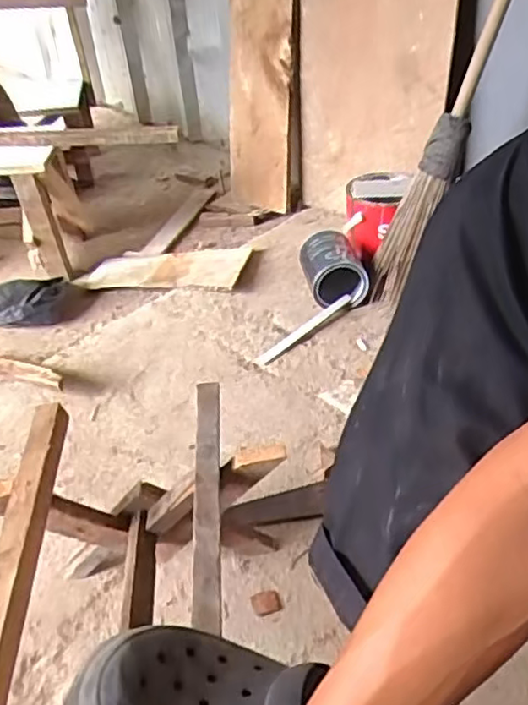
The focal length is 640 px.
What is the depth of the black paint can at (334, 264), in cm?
126.7
